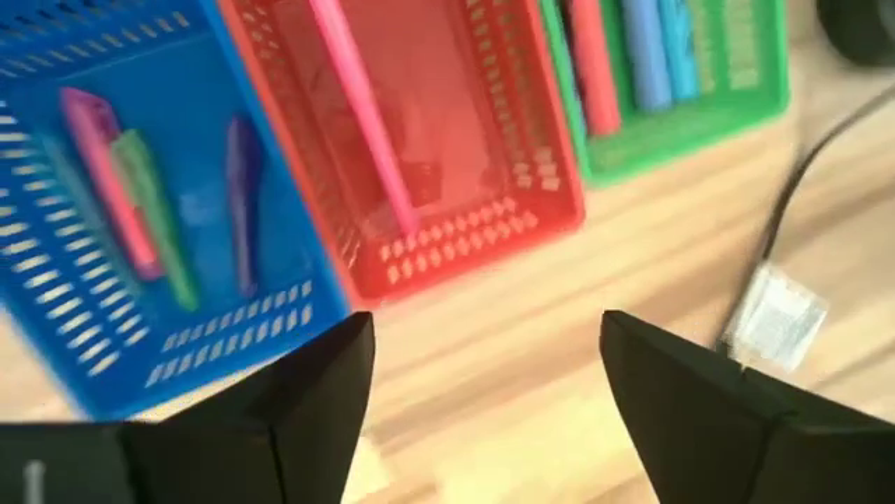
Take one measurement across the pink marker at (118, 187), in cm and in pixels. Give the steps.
True size: about 8.6 cm
Opposite edges: (79, 90), (155, 279)
Size in pixels = sqrt((155 - 79)^2 + (279 - 90)^2) = 204 px
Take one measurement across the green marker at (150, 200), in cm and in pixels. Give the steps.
True size: about 8.5 cm
Opposite edges: (124, 133), (192, 309)
Size in pixels = sqrt((192 - 124)^2 + (309 - 133)^2) = 189 px
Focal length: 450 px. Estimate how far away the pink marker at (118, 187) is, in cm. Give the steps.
Distance from the camera = focal length * true size / size in pixels = 450 * 8.6 / 204 = 19.0 cm
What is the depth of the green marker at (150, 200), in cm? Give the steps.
Distance from the camera = focal length * true size / size in pixels = 450 * 8.5 / 189 = 20.2 cm
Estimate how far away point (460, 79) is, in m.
0.232
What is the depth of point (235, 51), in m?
0.158
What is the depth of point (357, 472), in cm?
27.9
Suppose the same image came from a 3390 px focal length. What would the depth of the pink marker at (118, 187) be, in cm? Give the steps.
Distance from the camera = focal length * true size / size in pixels = 3390 * 8.6 / 204 = 142.9 cm
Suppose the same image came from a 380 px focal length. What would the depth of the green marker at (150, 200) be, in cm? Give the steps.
Distance from the camera = focal length * true size / size in pixels = 380 * 8.5 / 189 = 17.1 cm
